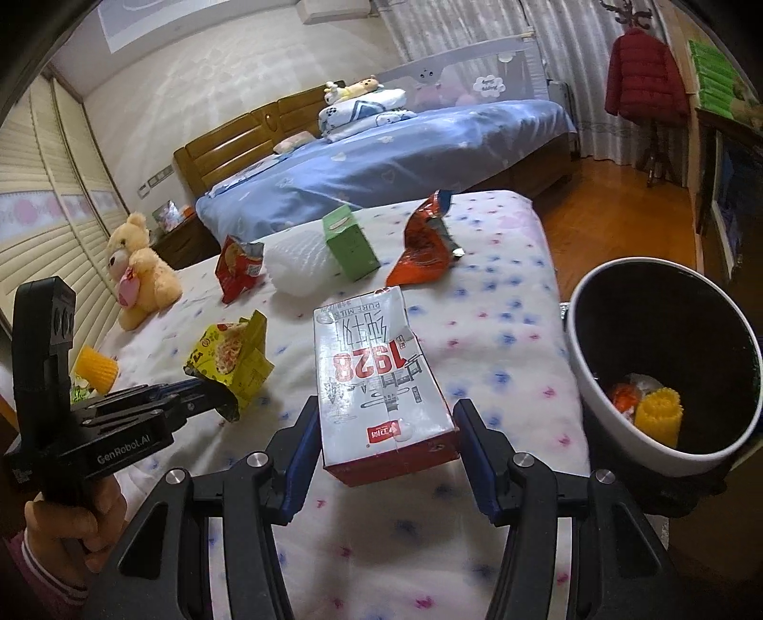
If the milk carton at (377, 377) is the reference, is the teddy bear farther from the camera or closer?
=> farther
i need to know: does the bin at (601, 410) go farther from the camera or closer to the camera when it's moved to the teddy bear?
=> farther
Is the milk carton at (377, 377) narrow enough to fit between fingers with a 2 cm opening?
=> no
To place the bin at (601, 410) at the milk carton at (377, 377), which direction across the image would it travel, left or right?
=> left
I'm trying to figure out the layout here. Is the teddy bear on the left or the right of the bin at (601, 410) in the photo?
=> left
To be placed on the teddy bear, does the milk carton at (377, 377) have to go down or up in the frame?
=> up
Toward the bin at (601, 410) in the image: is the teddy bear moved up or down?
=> down
